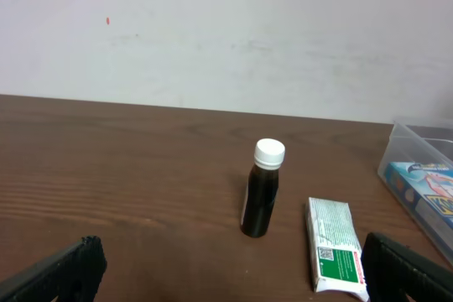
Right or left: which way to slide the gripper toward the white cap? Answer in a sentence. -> Pretty sure it's right.
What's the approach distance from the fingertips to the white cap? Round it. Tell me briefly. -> 7 inches in the pointing direction.
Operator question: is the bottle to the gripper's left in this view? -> No.
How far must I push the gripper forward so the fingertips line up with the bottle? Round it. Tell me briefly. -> 7 inches forward.
